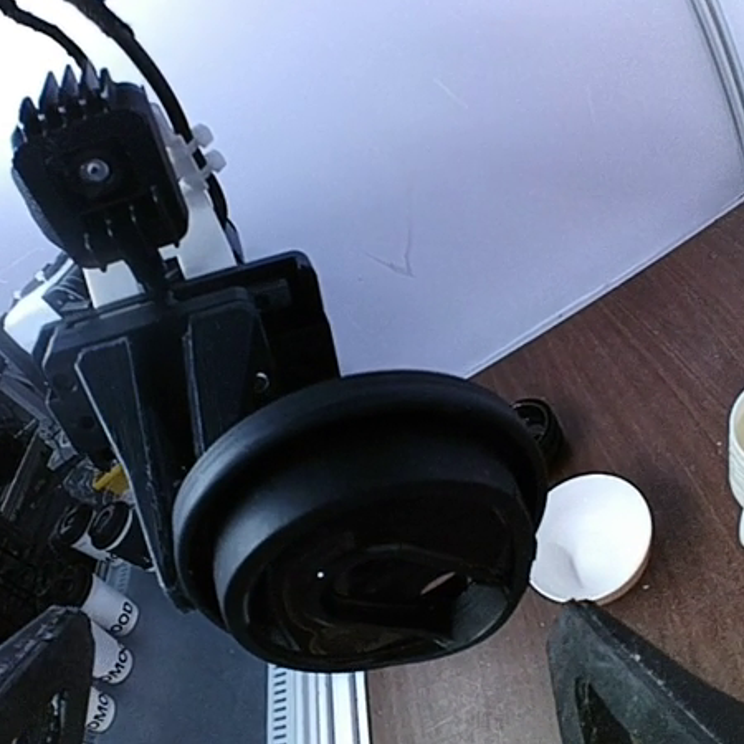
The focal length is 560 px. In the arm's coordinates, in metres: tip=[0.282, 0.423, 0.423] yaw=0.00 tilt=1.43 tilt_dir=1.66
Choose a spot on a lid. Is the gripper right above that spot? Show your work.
Lid: pixel (352, 516)
Spot straight below the gripper: below the picture
Offset right in the picture ≈ 0.013 m
Offset up in the picture ≈ 0.020 m
Picture right, in the arm's axes = (cos(yaw), sin(yaw)) = (cos(0.00), sin(0.00)) = (1.000, 0.000)
Picture up, in the arm's axes = (-sin(yaw), cos(yaw)) = (0.000, 1.000)
Move = offset right * picture right + offset up * picture up = 0.013 * (1.000, 0.000) + 0.020 * (0.000, 1.000) = (0.013, 0.020) m
Goal = tip + move = (0.282, 0.423) + (0.013, 0.020) = (0.295, 0.443) m
Distance to move = sqrt(0.013^2 + 0.020^2) = 0.024 m
Lined up (within 0.02 m)? 0.024 >= 0.02, so no
